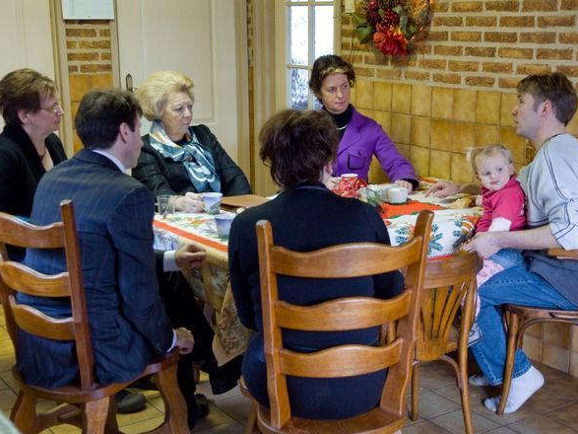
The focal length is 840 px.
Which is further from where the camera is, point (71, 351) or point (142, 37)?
point (142, 37)

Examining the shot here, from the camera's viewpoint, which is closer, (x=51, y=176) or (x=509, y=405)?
(x=51, y=176)

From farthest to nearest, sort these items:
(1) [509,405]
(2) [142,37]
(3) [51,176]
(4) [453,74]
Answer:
1. (2) [142,37]
2. (4) [453,74]
3. (1) [509,405]
4. (3) [51,176]

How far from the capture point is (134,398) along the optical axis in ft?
10.9

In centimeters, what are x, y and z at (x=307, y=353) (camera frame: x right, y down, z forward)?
(5, 34, 210)

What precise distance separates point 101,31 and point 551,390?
3.15 meters

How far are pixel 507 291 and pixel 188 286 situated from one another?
118 centimetres

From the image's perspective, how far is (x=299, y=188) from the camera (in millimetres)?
2162

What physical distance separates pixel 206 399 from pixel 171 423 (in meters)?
0.75

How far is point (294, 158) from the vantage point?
218 centimetres

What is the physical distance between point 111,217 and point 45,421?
76cm

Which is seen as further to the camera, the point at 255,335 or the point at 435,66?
the point at 435,66

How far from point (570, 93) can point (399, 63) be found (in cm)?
134

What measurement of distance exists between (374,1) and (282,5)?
118 cm

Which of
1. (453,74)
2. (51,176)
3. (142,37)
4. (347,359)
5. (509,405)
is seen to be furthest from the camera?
(142,37)

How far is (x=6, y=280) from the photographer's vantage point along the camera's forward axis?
237 centimetres

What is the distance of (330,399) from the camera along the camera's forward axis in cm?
213

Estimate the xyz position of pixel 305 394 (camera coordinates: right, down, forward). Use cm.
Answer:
(4, 45, 213)

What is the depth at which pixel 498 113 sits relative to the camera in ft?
12.3

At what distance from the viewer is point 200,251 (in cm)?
271

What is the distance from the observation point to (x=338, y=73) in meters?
3.99

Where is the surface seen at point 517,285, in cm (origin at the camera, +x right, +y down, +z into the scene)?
(85, 25, 312)

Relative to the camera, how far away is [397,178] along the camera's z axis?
3.88 meters
